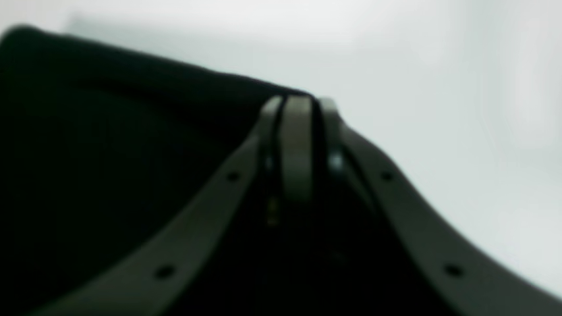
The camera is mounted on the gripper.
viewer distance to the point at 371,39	21.6 centimetres.
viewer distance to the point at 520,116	19.8 centimetres.
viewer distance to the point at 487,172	20.3 centimetres.
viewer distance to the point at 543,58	19.3 centimetres.
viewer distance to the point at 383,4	21.3 centimetres.
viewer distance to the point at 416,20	20.9 centimetres.
